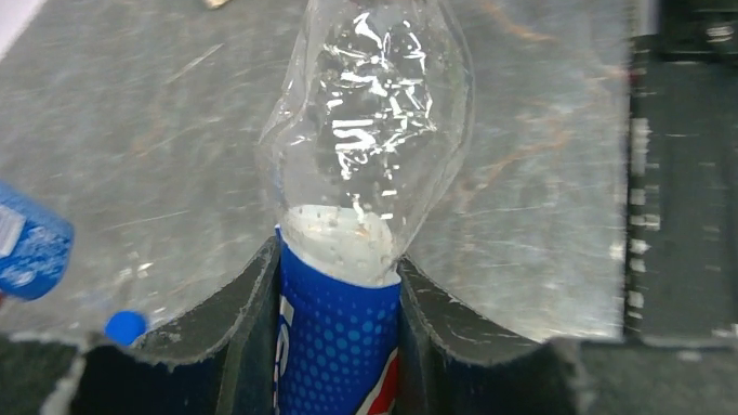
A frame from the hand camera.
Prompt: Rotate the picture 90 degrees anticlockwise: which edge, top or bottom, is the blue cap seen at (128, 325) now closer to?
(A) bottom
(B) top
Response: A

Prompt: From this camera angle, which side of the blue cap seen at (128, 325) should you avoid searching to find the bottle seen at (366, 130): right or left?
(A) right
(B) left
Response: B

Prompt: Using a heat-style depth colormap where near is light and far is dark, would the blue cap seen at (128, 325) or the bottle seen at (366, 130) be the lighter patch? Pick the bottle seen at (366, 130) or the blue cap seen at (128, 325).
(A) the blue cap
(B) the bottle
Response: B

